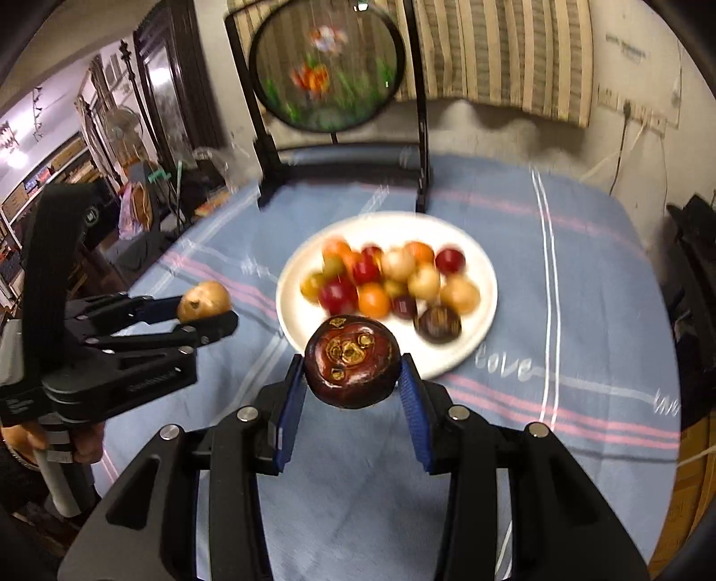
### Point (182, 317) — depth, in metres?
roughly 0.175 metres

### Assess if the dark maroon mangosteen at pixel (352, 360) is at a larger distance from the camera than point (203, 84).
no

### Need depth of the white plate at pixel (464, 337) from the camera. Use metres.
roughly 0.262 metres

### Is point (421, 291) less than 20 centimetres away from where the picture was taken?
no

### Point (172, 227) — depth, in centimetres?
roughly 180.0 centimetres

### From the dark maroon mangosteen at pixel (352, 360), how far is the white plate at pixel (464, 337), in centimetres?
roughly 19.0 centimetres

